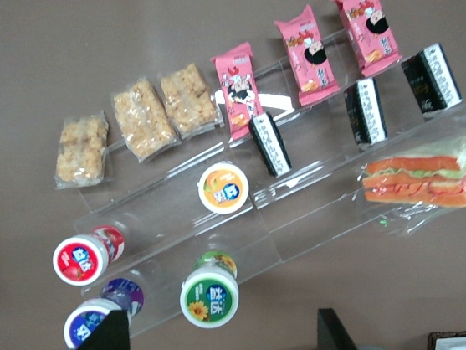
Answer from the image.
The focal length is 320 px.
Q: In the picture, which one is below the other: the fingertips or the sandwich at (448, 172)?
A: the fingertips
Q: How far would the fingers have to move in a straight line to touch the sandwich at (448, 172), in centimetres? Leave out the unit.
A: 23.6
